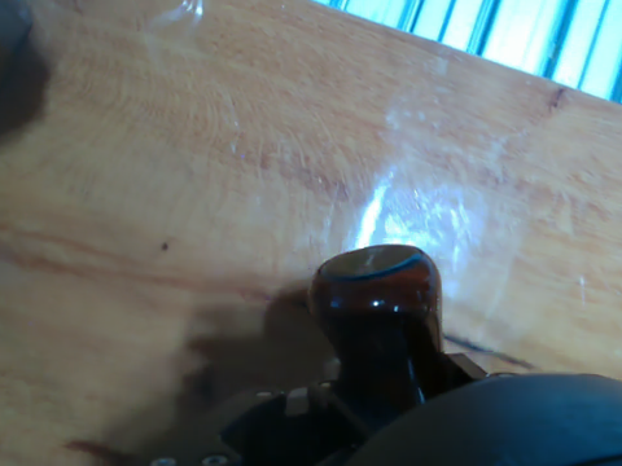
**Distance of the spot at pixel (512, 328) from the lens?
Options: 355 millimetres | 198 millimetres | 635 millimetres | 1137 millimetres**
355 millimetres

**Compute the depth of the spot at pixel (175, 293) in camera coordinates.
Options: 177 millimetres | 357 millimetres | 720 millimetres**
357 millimetres

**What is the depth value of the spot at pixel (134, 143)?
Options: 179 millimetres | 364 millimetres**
364 millimetres

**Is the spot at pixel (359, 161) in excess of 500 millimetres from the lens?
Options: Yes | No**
No

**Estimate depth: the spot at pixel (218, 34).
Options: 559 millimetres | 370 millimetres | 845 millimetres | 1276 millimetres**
370 millimetres

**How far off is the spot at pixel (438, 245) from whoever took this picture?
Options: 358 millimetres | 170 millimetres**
358 millimetres

